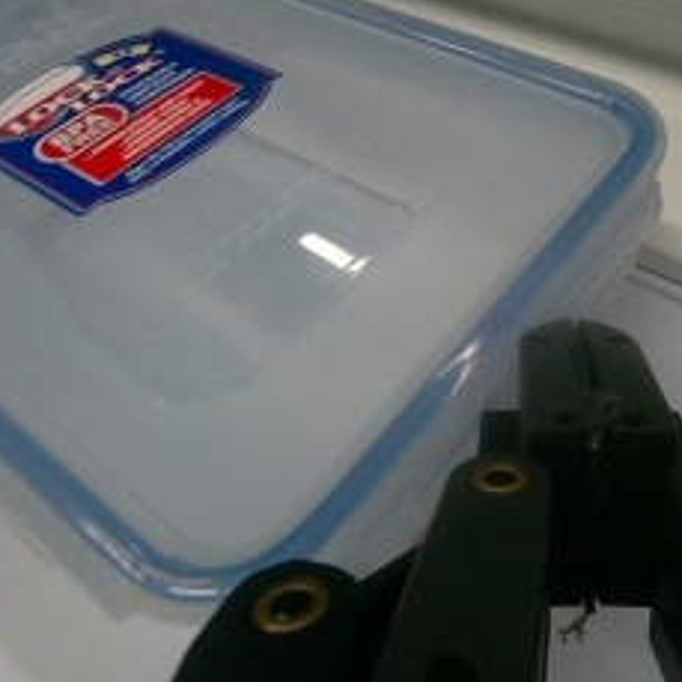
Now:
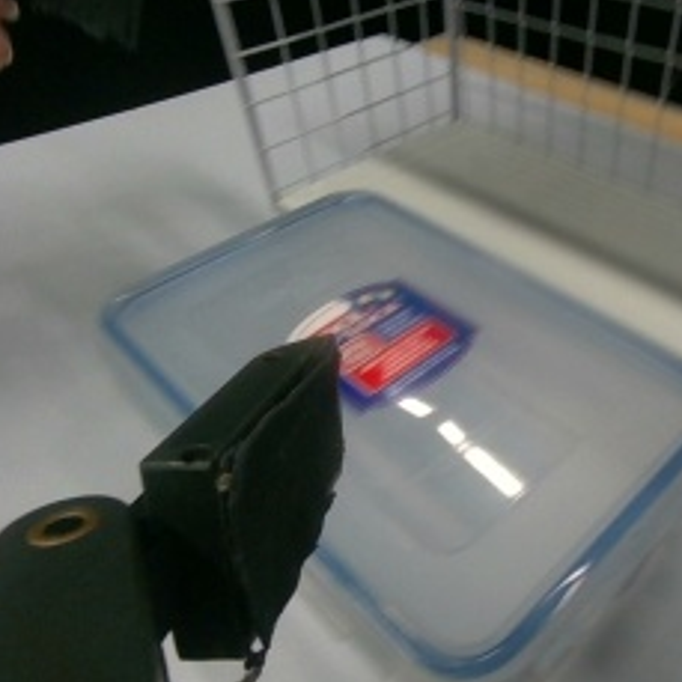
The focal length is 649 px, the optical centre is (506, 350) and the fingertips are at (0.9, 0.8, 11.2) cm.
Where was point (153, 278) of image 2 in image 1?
out of view
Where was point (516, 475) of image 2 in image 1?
[333, 264]
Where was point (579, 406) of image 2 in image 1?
[434, 157]
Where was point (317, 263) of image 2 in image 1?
[38, 25]
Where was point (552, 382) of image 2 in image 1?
[392, 130]
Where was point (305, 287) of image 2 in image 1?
[16, 57]
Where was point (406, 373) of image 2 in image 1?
[161, 147]
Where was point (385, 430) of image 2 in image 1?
[123, 230]
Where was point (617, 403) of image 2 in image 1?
[494, 146]
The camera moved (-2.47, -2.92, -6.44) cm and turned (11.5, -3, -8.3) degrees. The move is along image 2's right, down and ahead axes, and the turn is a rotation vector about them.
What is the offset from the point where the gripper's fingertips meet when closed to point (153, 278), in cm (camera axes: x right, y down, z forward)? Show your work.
Same point in image 1: out of view, so can't triangulate
Depth ≈ 23.6 cm
Right of the camera ≈ -13.0 cm
Down from the camera ≈ -2.6 cm
From the fingertips = (right, down, depth) − fingertips = (-13.0, -2.6, 23.6) − (0.9, 0.8, 11.2) = (-13.9, -3.4, 12.4) cm
Is that point where the fingertips would close? no
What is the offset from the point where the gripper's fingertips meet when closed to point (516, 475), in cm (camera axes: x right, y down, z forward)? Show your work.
Same point in image 1: (333, 264)
Lens distortion: small
Corrected for the turn = (333, 264) rotated by (-11.5, 3, 8.3) degrees = (375, 374)
Parallax in x = 375 − 516 = -141 px
Pixels from centre = 375 − 506 = -131 px
Depth = (focal length × move right − pixels from centre × move ahead) / parallax = (649 × (-2.47) − (-131) × (-6.44)) / (-141) = (-1603.03 − 843.64) / (-141) = -2446.67 / (-141) = 17.4 cm
Right of the camera = (x − centre x) × depth / focal length = (516 − 506) × 17.4 / 649 = 0.3 cm
Down from the camera = (y − centre y) × depth / focal length = (475 − 350) × 17.4 / 649 = 3.4 cm
From the fingertips = (right, down, depth) − fingertips = (0.3, 3.4, 17.4) − (0.9, 0.8, 11.2) = (-0.6, 2.6, 6.2) cm
Is that point where the fingertips would close? no
